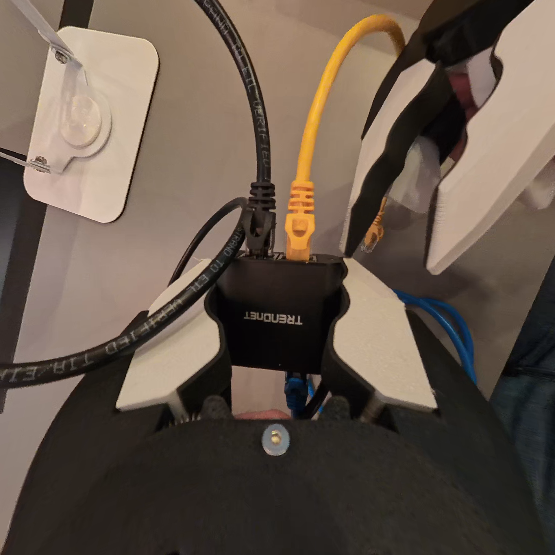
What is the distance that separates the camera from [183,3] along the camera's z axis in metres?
0.272

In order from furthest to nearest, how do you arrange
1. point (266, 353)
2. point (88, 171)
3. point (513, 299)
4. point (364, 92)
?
point (88, 171)
point (364, 92)
point (513, 299)
point (266, 353)

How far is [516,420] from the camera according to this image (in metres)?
0.249

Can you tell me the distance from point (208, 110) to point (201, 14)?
0.109 m

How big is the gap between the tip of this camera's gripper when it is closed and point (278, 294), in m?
0.051

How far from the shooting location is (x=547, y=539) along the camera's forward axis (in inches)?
8.35

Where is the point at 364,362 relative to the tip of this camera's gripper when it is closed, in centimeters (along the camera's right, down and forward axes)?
(2.6, 3.5, -7.4)

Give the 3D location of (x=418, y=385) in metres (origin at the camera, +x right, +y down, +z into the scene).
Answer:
(0.038, 0.029, 0.063)

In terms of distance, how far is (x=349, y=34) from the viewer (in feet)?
0.321

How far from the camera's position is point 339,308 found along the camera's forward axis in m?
0.102

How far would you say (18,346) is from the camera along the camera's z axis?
0.345 metres

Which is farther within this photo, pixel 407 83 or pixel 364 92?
pixel 364 92

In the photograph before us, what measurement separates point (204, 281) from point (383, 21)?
0.148m

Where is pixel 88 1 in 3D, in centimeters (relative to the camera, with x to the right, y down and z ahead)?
(-24.2, -35.3, 29.8)

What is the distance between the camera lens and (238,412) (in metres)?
0.277

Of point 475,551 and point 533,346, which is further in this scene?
point 533,346

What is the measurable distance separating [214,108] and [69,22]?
244 mm

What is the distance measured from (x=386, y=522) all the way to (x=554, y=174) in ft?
0.422

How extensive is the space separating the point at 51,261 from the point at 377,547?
0.446 meters

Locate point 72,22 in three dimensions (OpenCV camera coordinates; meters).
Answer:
(-0.268, -0.332, 0.303)

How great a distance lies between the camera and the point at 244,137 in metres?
0.263

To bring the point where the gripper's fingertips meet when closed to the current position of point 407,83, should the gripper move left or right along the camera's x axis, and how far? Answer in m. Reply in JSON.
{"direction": "right", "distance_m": 0.065}

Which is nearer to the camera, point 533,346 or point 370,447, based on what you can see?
point 370,447

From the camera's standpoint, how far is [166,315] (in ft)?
0.243

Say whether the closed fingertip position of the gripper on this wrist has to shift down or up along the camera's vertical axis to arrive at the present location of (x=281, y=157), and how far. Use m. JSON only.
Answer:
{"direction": "up", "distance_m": 0.121}

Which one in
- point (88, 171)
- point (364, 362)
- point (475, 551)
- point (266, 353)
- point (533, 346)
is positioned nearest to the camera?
point (475, 551)

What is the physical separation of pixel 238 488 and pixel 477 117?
0.398ft
